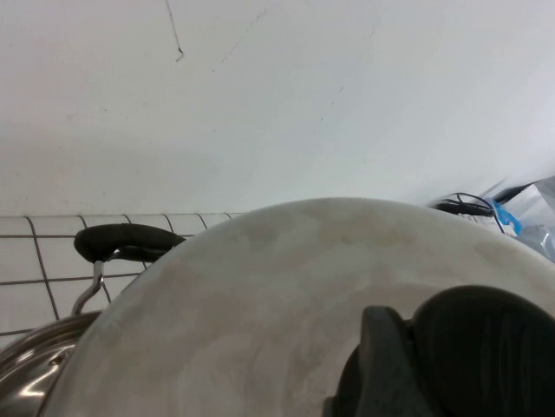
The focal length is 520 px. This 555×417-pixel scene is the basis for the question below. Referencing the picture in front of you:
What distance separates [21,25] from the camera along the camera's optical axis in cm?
31.7

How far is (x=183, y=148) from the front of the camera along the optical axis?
50.3cm

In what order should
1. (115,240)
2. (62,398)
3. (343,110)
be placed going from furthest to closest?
(343,110), (115,240), (62,398)

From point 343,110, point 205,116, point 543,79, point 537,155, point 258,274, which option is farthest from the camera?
point 537,155

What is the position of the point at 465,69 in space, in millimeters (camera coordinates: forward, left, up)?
(626, -227, 173)

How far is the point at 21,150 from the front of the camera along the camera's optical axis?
414 mm

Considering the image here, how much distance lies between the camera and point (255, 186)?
2.149 ft

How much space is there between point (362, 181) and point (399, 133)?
12.9 cm

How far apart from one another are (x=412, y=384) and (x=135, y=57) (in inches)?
13.73

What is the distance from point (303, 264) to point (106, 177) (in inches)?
13.85

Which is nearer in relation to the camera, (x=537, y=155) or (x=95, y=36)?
(x=95, y=36)

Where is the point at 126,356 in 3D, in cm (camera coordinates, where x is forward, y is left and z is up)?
(16.1, 4.5, -4.3)

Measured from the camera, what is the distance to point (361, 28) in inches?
17.92

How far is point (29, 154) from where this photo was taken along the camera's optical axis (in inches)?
16.64

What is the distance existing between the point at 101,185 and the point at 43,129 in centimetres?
11.0

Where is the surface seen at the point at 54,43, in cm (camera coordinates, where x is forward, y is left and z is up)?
(33.9, 14.1, 11.0)

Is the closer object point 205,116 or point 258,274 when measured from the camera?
point 258,274

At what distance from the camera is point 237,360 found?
161 millimetres

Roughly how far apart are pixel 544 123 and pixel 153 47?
0.854 m

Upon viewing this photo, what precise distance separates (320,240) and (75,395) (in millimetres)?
99

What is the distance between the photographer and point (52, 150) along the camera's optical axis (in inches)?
16.88

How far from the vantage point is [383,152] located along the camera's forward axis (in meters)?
0.749

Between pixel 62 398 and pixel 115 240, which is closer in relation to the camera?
pixel 62 398
